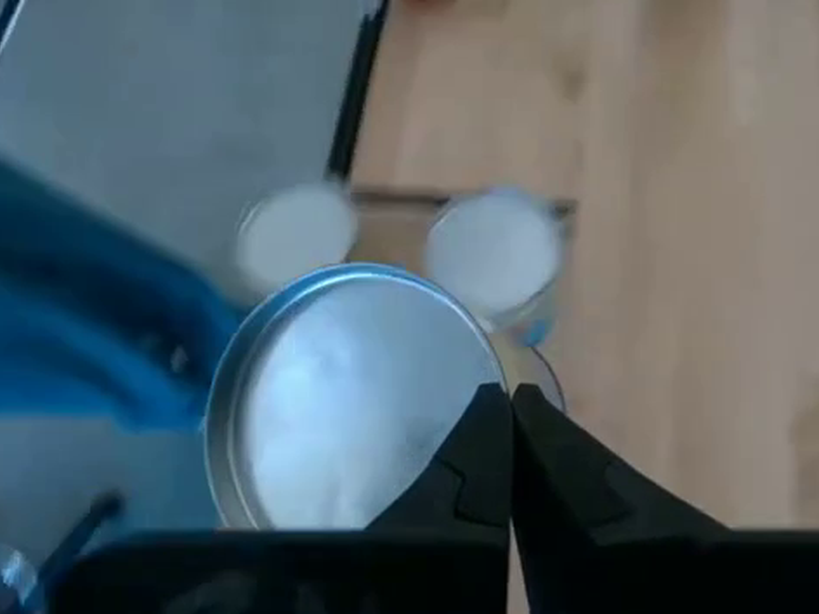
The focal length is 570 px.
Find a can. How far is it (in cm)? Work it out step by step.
Position in the image: (360, 358)
Endpoints: (219, 510), (440, 290)
Size in pixels = √((440 - 219)² + (510 - 290)²) = 312 px
Actual size ≈ 6.7 cm
Depth = focal length · actual size / size in pixels = 570 · 6.7 / 312 = 12.2 cm
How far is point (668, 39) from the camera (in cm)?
59.0
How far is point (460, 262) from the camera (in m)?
0.286
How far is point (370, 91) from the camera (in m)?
0.625
